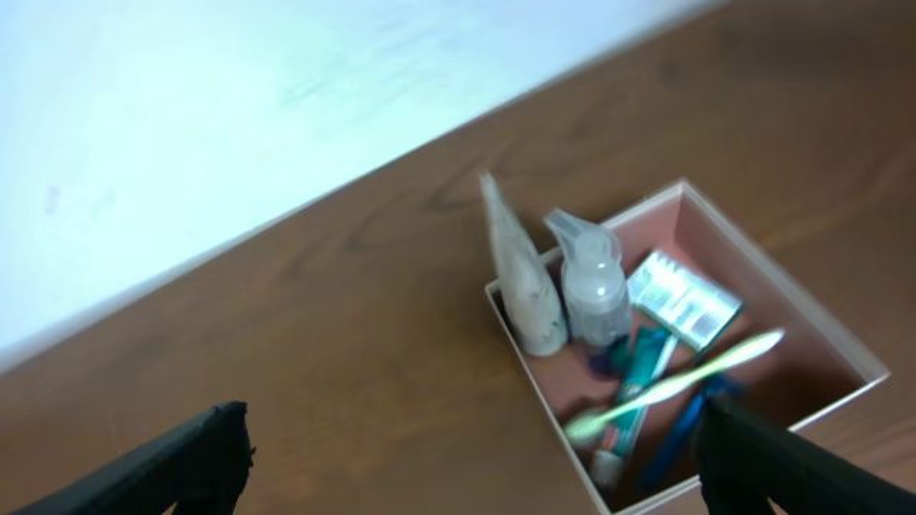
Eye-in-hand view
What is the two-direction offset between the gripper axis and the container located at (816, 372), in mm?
Right 259 millimetres, down 149 millimetres

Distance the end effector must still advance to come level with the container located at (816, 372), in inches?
7.6 inches

